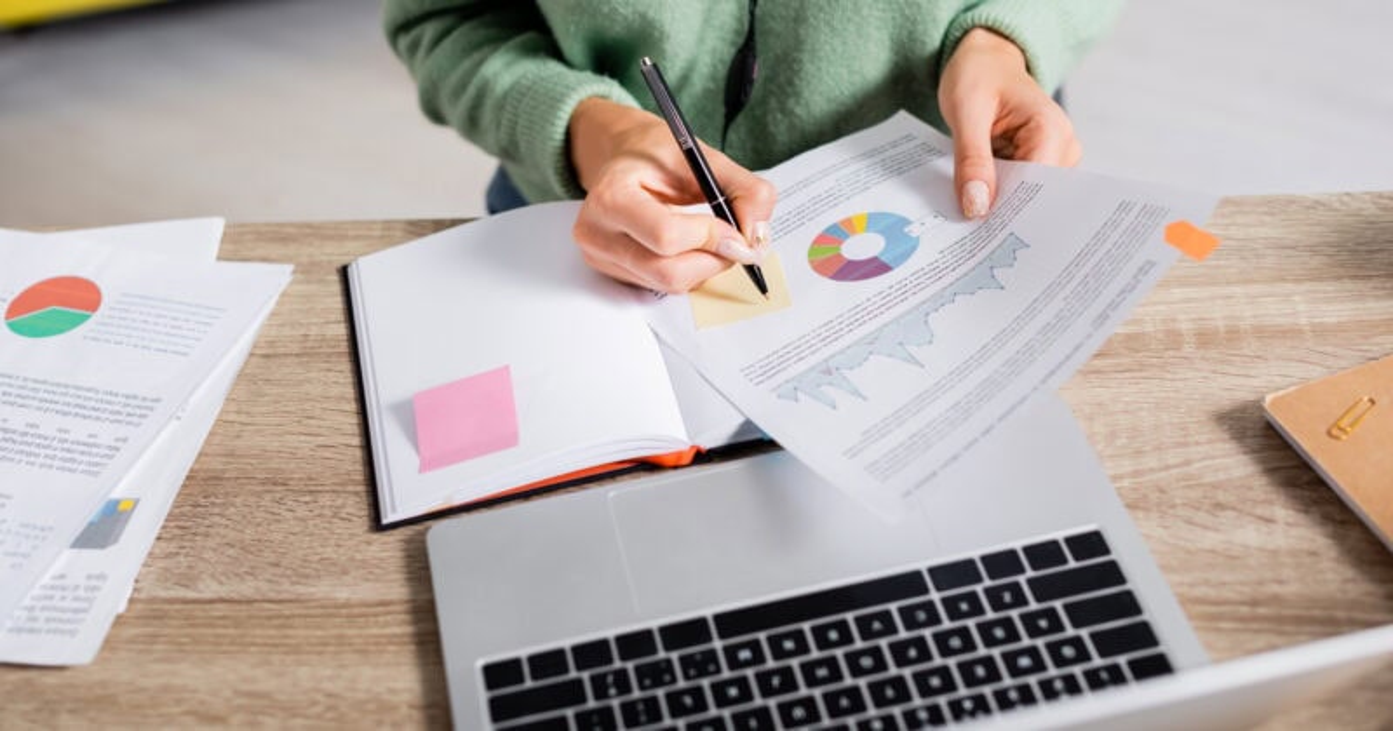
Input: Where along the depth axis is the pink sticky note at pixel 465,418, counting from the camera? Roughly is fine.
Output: ~74 cm
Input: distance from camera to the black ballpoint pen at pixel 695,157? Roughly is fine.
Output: ~80 cm
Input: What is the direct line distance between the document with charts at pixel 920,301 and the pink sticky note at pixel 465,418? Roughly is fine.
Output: ~24 cm
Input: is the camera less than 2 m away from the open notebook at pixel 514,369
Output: yes
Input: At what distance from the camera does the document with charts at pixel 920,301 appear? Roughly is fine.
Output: ~75 cm
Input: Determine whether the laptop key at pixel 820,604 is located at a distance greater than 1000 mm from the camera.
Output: no
